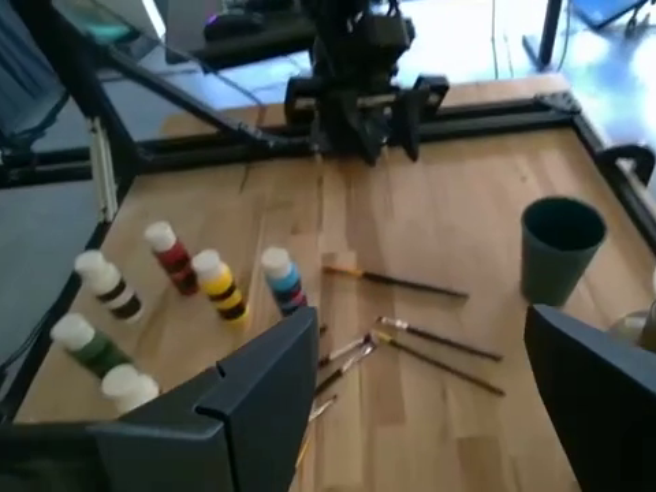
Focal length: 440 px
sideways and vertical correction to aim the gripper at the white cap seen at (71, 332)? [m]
0.302m left, 0.160m down
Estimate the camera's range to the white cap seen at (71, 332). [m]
0.401m
